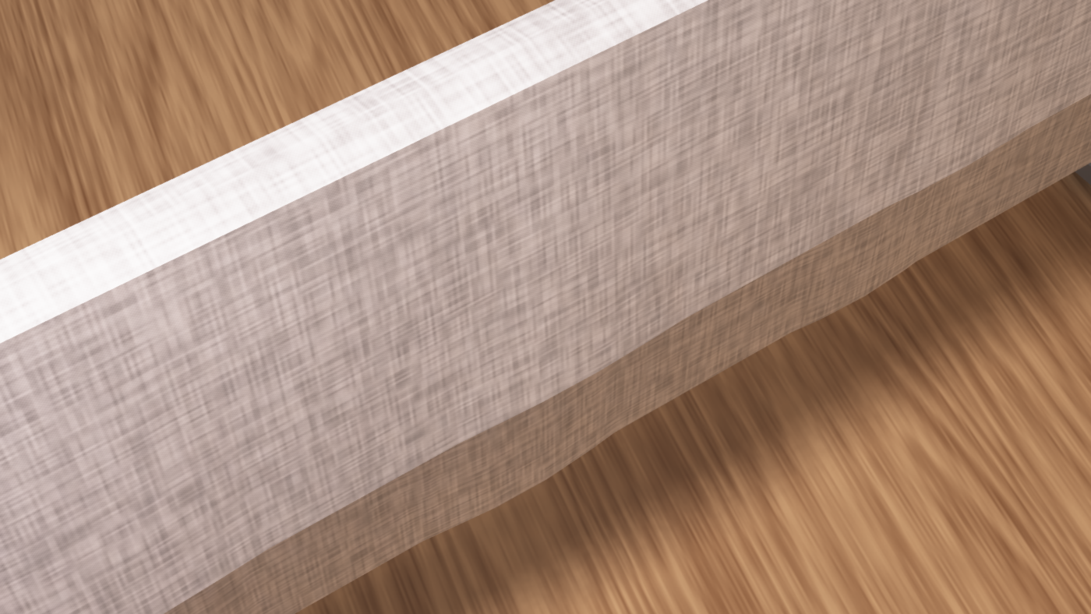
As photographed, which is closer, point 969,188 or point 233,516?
point 233,516

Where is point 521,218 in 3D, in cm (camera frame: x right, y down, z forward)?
(-0.5, -1.8, 35.8)

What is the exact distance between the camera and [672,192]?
0.384 m

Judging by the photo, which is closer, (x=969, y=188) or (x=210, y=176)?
(x=210, y=176)

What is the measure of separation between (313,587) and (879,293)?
25.5cm

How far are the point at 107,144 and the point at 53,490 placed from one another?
0.368 m

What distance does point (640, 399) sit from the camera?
0.494m

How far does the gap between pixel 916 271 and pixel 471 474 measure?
232mm

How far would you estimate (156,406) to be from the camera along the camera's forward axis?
331 millimetres

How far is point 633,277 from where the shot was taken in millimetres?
396

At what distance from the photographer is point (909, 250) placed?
0.527 metres

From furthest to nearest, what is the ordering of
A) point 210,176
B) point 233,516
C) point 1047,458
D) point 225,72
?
1. point 225,72
2. point 1047,458
3. point 233,516
4. point 210,176

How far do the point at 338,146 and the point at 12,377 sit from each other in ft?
0.234

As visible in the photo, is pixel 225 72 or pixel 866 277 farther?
pixel 225 72

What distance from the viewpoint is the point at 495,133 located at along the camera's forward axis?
336mm

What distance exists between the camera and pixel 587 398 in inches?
18.64

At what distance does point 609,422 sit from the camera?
19.39 inches

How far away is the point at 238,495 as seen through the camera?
0.365 metres

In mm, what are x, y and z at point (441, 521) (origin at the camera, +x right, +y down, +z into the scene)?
(-28, 59, 475)

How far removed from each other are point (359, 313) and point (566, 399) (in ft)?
0.418

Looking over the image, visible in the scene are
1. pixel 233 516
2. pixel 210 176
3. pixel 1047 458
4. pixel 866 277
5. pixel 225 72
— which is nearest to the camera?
pixel 210 176

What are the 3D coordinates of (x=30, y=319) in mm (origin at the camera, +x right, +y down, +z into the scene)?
(-89, 2, 300)

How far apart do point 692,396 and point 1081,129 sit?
0.155 meters
